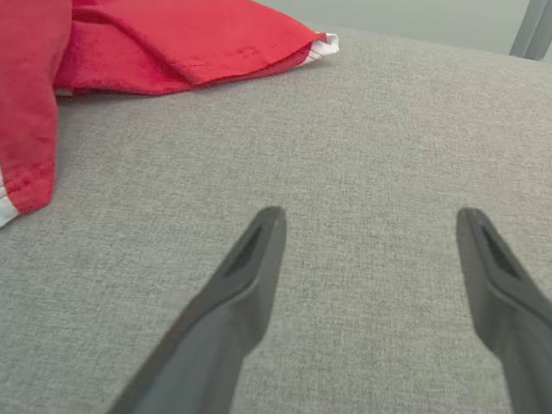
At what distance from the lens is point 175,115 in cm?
27.0

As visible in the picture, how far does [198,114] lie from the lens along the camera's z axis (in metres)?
0.27

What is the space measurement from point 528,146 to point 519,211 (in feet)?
0.22

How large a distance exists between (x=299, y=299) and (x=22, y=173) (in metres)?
0.14

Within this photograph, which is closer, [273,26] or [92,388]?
[92,388]

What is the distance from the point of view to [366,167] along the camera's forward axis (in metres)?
0.24

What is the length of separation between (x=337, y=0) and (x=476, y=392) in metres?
0.62

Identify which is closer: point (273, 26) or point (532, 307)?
point (532, 307)

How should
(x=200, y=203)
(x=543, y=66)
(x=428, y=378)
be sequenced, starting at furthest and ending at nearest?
(x=543, y=66) → (x=200, y=203) → (x=428, y=378)

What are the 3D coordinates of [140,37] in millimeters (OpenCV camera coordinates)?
(-82, -104, 280)

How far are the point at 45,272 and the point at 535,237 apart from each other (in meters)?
0.23

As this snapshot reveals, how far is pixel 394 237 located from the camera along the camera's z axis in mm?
207

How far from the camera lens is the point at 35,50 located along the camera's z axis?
0.21 metres

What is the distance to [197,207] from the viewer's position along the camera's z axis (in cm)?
22.0

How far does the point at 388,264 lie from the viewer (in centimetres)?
19.6

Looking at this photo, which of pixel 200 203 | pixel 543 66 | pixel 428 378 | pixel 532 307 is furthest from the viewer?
pixel 543 66

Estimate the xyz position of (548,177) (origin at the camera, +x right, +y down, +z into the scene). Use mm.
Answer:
(166, -18, 240)

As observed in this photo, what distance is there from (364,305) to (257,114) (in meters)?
0.14

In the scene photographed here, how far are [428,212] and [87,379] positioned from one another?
0.543 feet

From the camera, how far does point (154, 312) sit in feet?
0.60

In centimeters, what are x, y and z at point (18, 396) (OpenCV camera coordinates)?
(-8.9, 6.6, 16.5)

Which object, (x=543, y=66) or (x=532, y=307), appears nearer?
(x=532, y=307)

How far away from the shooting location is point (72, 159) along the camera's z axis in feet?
0.80
